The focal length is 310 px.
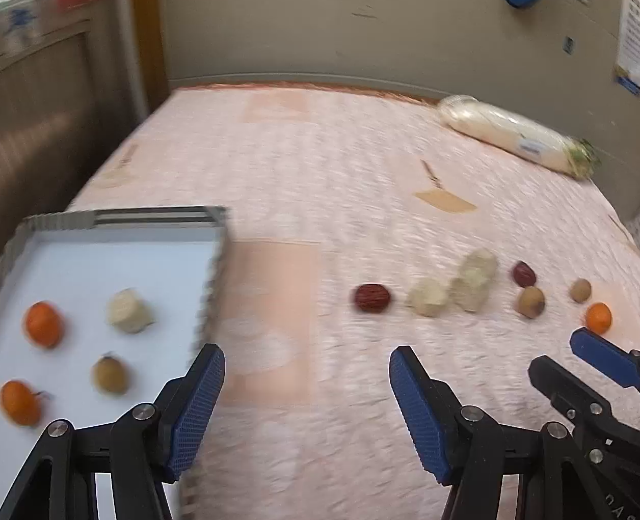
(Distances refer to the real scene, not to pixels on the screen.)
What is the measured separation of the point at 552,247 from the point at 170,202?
41.8cm

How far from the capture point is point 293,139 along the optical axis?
14.91 inches

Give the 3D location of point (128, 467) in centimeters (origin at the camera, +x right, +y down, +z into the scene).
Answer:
(-4.1, 4.5, 4.7)

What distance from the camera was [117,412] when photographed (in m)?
0.146

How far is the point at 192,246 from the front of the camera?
24.1 centimetres

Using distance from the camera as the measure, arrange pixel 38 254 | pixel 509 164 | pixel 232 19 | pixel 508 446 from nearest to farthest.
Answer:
pixel 508 446, pixel 38 254, pixel 509 164, pixel 232 19

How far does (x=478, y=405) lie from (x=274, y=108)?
1.525ft

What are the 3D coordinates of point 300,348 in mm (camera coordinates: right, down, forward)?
(-12, 56, 193)

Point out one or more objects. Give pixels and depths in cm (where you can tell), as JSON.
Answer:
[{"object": "small orange", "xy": [598, 317]}, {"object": "pale chunk", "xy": [129, 310], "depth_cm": 17.6}, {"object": "red date", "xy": [372, 298], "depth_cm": 20.9}, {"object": "brown round fruit", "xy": [110, 375], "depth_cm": 14.7}]

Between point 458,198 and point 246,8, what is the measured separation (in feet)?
2.000

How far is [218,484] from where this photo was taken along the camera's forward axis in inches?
5.18

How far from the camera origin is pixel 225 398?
0.545 feet

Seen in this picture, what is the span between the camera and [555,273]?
0.265 metres

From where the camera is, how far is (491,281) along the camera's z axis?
0.815 ft

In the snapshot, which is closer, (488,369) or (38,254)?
(488,369)

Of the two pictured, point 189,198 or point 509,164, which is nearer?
point 189,198

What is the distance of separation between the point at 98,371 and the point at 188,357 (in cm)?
6.1

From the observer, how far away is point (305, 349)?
194mm
